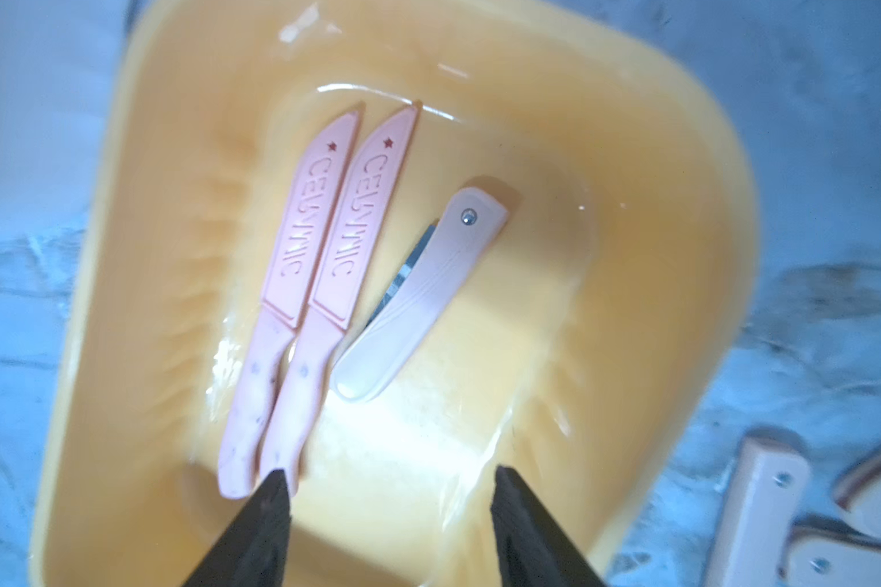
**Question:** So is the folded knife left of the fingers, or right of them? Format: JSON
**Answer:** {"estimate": "right"}

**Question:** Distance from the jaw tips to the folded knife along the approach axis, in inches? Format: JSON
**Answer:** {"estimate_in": 2.7}

